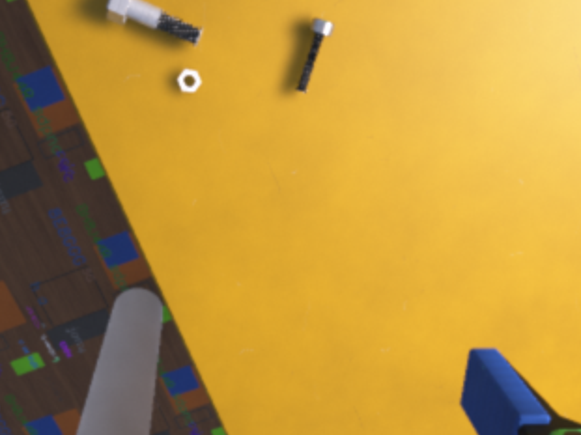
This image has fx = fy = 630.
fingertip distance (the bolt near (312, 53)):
9 inches
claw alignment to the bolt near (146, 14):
1 inch to the left; 3 inches up
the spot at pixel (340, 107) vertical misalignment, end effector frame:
1 inch up
